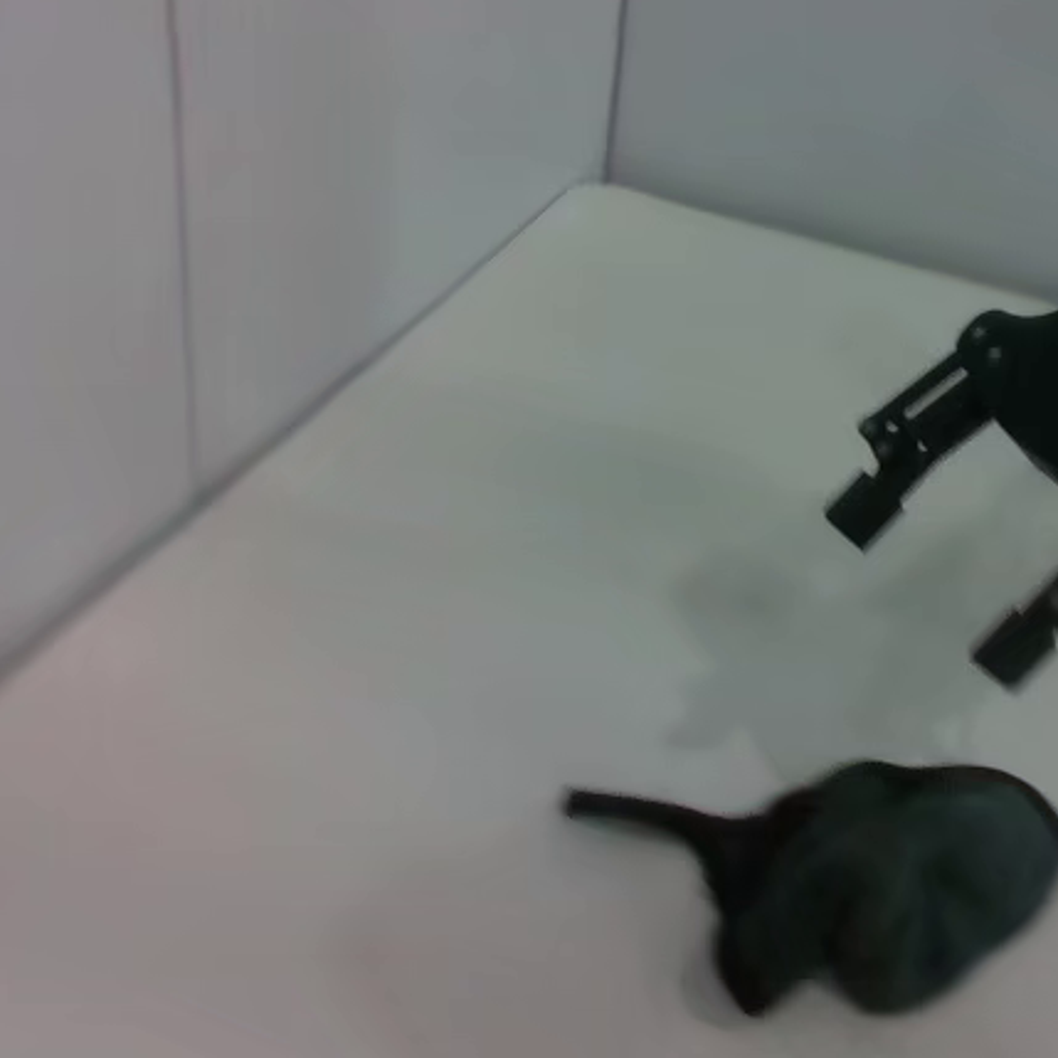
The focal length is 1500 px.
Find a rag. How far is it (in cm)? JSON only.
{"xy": [889, 886], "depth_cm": 42.8}
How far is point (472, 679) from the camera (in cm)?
52.4
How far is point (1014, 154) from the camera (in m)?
0.82
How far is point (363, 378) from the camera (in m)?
0.67
